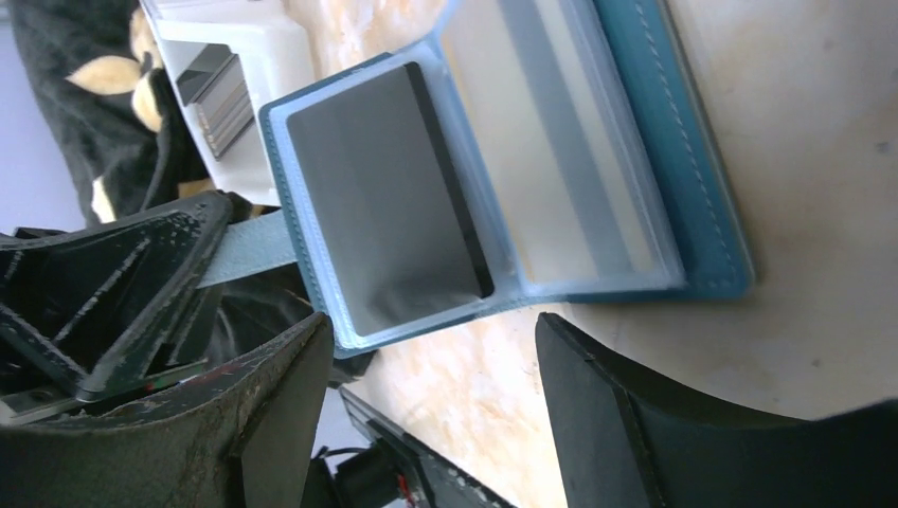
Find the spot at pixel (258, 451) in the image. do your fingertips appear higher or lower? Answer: The fingertips are higher in the image.
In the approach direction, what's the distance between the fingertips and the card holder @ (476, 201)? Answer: Close to 33 millimeters.
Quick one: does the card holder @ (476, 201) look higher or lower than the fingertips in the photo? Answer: The card holder @ (476, 201) is higher in the photo.
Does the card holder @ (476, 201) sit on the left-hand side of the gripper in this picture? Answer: No.
